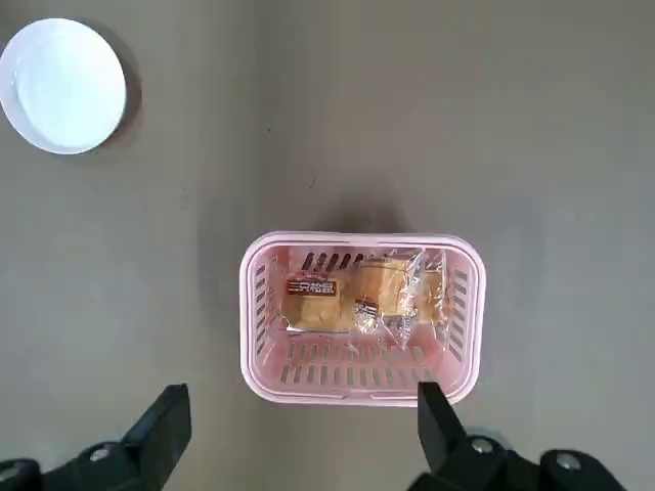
Query: sideways move needed to align with the pink basket at pixel (288, 367)? A rough figure will do.
Result: 0.05 meters left
Query: How far from the camera would you say the pink basket at pixel (288, 367) is? A rough figure will do.
Result: approx. 0.52 meters
